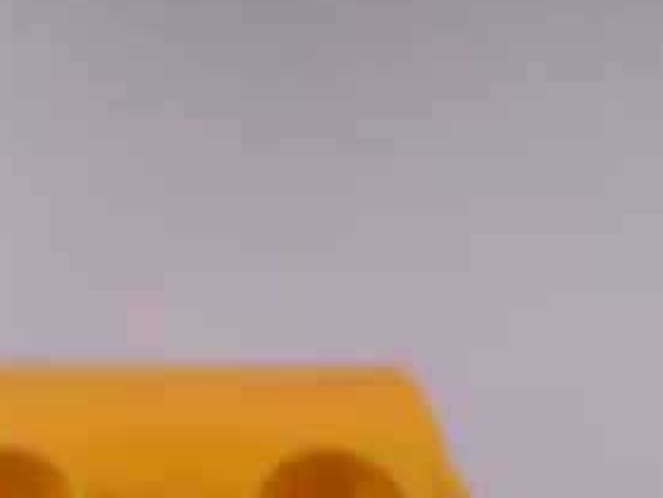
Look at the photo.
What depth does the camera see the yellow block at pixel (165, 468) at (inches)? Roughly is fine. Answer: 3 in
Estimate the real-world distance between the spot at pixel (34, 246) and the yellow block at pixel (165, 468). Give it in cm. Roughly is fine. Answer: 8 cm
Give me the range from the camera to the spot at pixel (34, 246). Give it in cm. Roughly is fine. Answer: 15 cm
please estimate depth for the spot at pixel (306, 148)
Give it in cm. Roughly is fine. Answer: 17 cm
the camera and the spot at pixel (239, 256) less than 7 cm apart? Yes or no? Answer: no
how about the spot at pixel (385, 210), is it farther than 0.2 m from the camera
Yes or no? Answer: no
